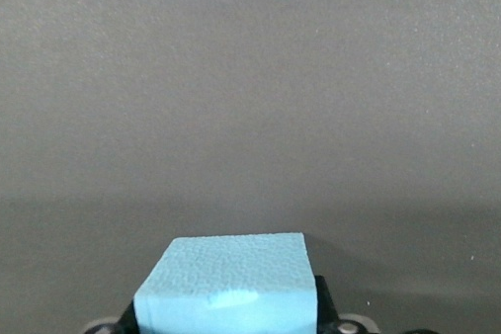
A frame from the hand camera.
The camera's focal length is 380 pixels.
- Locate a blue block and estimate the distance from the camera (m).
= (226, 315), 0.122 metres
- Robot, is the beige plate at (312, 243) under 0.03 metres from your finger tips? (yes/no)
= not in the image
